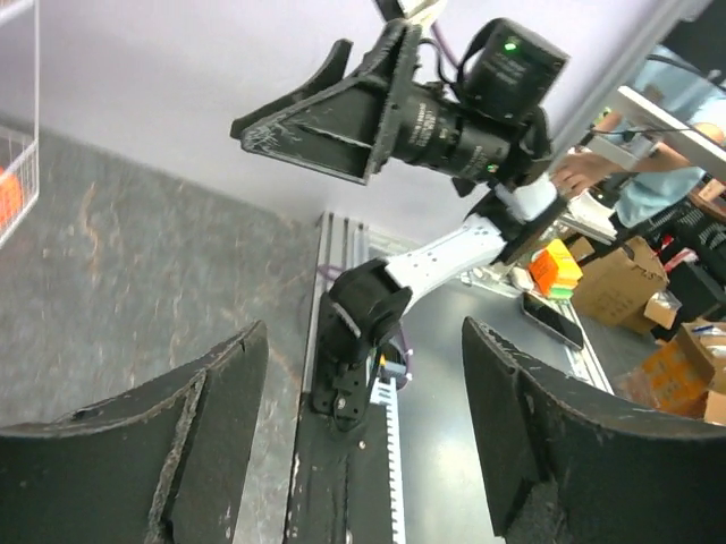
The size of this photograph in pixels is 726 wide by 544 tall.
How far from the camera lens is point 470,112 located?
1.128 feet

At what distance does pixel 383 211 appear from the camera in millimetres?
832

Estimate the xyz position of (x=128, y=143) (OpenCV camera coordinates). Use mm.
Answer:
(-380, -205, 695)

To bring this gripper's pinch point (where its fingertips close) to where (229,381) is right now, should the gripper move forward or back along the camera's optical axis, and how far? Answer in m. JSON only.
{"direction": "back", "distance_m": 0.042}

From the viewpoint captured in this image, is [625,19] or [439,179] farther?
[439,179]

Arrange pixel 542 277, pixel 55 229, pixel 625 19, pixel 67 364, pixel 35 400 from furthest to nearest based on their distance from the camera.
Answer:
pixel 542 277
pixel 625 19
pixel 55 229
pixel 67 364
pixel 35 400

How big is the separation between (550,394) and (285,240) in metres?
0.657

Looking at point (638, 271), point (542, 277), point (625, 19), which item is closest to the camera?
point (625, 19)

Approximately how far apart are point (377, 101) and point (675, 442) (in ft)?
0.866

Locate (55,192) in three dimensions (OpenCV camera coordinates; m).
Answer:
(-0.412, -0.106, 0.576)

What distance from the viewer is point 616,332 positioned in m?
2.720

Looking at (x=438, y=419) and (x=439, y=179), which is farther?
(x=439, y=179)

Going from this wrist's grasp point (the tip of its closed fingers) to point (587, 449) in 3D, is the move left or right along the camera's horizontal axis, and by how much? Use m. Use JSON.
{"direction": "right", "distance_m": 0.034}

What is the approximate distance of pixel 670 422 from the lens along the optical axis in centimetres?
6.6

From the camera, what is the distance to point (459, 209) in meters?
0.840

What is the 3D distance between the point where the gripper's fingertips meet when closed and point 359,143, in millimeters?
166

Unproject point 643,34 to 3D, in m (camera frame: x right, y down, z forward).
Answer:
(0.395, -0.345, 0.635)

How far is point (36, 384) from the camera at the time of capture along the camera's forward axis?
411 millimetres

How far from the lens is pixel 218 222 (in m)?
0.674

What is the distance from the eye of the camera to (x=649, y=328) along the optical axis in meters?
2.860

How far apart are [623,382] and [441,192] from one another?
2.098 metres

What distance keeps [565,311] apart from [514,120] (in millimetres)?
720

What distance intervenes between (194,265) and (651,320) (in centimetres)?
302.7

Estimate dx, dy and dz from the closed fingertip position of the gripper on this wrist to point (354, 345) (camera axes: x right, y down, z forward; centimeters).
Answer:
(-1.7, 6.8, 39.0)

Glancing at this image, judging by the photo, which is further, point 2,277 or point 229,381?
point 2,277

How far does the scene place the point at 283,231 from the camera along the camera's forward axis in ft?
2.382

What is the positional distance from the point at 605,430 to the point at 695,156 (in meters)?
1.008
